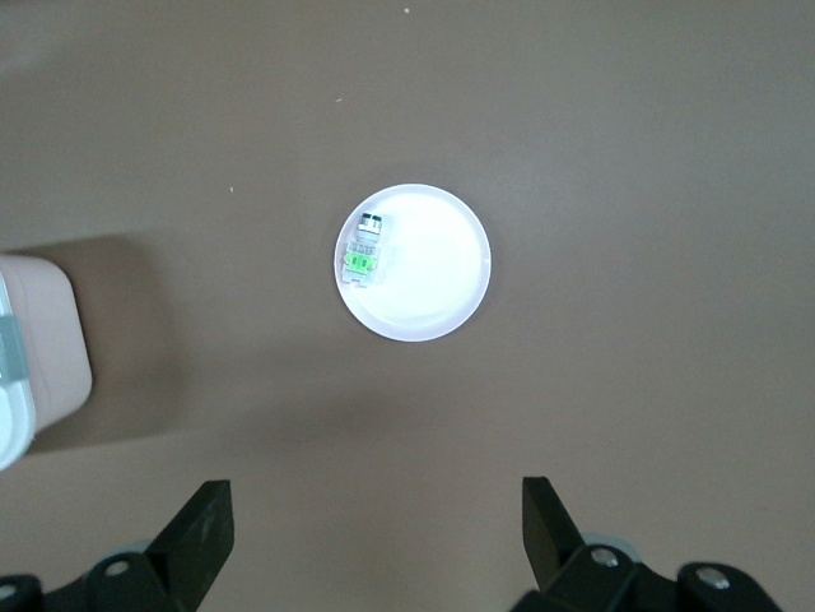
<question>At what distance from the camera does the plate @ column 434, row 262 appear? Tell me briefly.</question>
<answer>0.589 metres, roughly.</answer>
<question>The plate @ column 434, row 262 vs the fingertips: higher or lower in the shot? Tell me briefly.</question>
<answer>In the shot, the plate @ column 434, row 262 appears higher than the fingertips.</answer>
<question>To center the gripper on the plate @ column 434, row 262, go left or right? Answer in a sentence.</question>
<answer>Pretty sure it's right.</answer>
